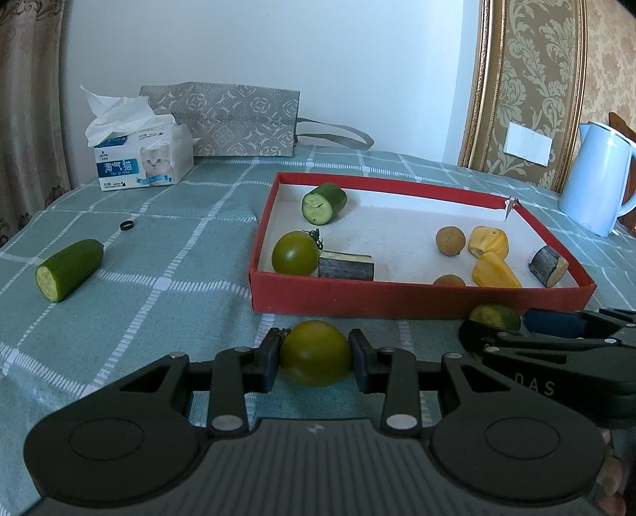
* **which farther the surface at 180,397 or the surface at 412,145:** surface at 412,145
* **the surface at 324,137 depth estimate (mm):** 581
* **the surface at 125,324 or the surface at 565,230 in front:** surface at 125,324
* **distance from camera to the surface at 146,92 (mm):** 397
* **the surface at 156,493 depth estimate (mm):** 35
